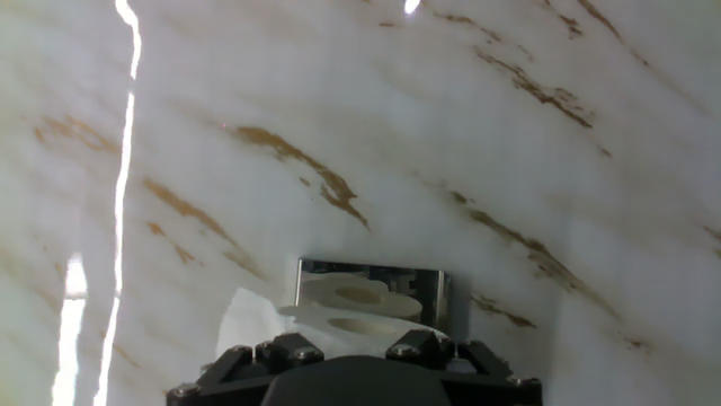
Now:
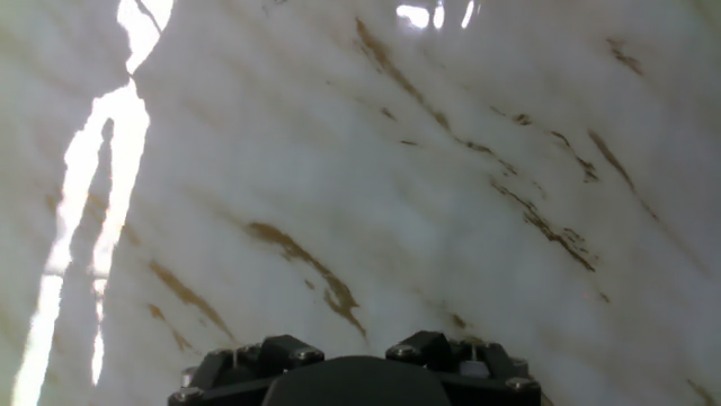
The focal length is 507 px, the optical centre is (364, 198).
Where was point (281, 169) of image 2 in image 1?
[263, 70]
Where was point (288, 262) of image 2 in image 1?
[281, 162]
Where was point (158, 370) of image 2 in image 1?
[164, 287]
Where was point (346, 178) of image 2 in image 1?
[329, 70]
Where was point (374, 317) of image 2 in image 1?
[374, 206]
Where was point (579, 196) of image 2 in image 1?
[567, 54]
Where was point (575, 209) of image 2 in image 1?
[564, 68]
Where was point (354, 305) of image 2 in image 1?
[352, 196]
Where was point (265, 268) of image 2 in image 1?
[259, 172]
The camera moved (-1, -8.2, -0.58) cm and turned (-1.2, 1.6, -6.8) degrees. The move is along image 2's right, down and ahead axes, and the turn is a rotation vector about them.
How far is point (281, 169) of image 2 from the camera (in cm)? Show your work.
Same point in image 1: (263, 70)
Lens distortion: small
Without the rotation = (263, 70) rotated by (1.2, -1.6, 6.8) degrees = (264, 46)
Disparity in y = 46 - 169 = -123 px
Pixels from centre = 46 - 198 = -152 px
Depth = (focal length * move down - pixels from centre * move ahead) / disparity = (507 * (-8.2) - (-152) * (-0.58)) / (-123) = (-4157.4 - 88.16) / (-123) = -4245.56 / (-123) = 34.5 cm
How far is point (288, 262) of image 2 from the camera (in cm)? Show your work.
Same point in image 1: (281, 162)
Lens distortion: small
Without the rotation = (281, 162) rotated by (1.2, -1.6, 6.8) degrees = (272, 141)
Disparity in y = 141 - 262 = -121 px
Pixels from centre = 141 - 198 = -57 px
Depth = (focal length * move down - pixels from centre * move ahead) / disparity = (507 * (-8.2) - (-57) * (-0.58)) / (-121) = (-4157.4 - 33.06) / (-121) = -4190.46 / (-121) = 34.6 cm
